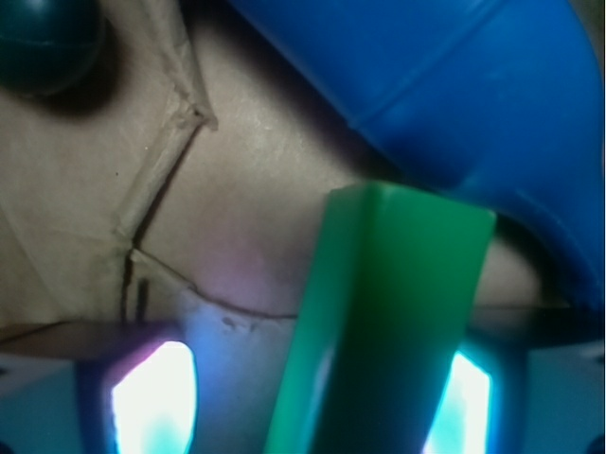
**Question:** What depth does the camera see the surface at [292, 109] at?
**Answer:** Seen from the camera, the surface at [292, 109] lies at a depth of 7.2 cm.

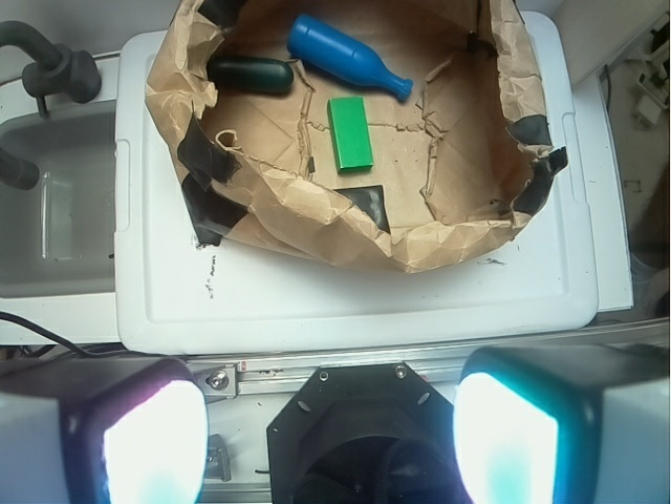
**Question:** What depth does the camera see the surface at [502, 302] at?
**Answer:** Seen from the camera, the surface at [502, 302] lies at a depth of 27.3 cm.

